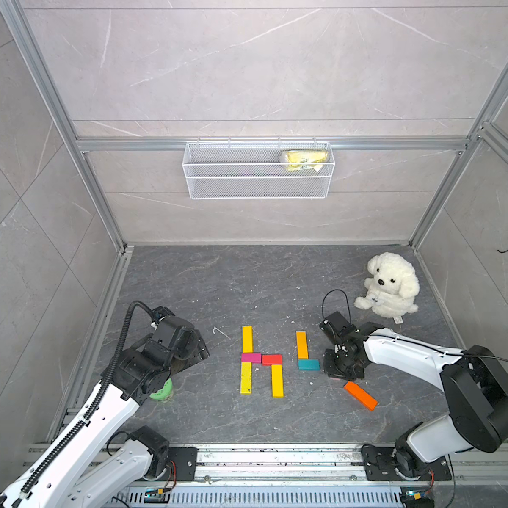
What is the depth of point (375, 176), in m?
1.045
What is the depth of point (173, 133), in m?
0.922
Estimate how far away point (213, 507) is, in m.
0.703
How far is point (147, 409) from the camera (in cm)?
83.6
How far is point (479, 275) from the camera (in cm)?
94.0
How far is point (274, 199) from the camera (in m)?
1.101
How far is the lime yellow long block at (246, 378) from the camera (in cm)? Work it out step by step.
Edge pixels: (246, 362), (246, 393)
Physical size ≈ 8.8 cm
Apparent size = 393 − 362 = 31 px
Focal length ≈ 310 px
Depth = focal length × physical size / apparent size = 310 × 8.8 / 31 = 88.0 cm
